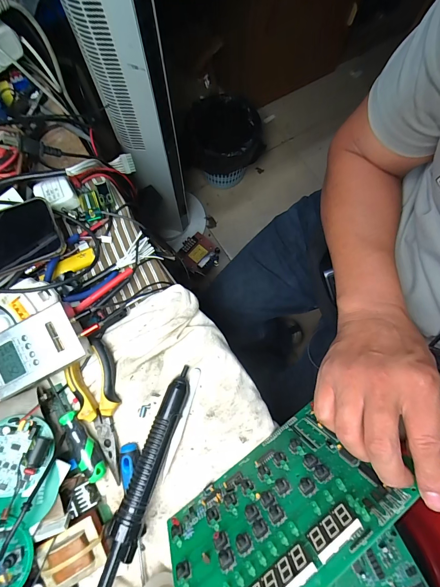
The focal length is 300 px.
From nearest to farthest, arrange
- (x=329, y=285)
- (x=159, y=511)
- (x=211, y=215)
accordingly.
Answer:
1. (x=159, y=511)
2. (x=329, y=285)
3. (x=211, y=215)

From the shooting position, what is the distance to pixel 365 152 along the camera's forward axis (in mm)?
329

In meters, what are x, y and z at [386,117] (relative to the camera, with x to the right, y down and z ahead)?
(0.157, -0.166, 0.285)

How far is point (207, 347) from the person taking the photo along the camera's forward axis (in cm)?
38.1

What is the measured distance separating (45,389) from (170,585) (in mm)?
243

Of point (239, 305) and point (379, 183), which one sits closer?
point (379, 183)

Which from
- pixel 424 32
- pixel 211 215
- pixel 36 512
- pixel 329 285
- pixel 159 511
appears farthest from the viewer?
pixel 211 215

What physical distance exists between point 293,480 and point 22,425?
278mm

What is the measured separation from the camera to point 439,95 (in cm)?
23.7

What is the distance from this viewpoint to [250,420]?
1.205ft

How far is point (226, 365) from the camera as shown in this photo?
1.264 ft

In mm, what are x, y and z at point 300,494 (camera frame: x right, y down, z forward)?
(72, 180, 271)

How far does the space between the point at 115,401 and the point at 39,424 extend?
0.259 feet

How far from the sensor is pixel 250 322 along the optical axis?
587mm

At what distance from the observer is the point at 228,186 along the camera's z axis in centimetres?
119.4

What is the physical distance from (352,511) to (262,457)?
117 millimetres

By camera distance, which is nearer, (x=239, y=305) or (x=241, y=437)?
(x=241, y=437)

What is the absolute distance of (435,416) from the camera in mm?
206

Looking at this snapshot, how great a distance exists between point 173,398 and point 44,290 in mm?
199

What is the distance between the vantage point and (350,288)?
298 mm

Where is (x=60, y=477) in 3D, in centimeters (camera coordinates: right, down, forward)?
(-16.3, 18.8, 30.9)

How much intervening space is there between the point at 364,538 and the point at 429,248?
0.846 feet

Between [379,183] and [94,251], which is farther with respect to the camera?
[94,251]
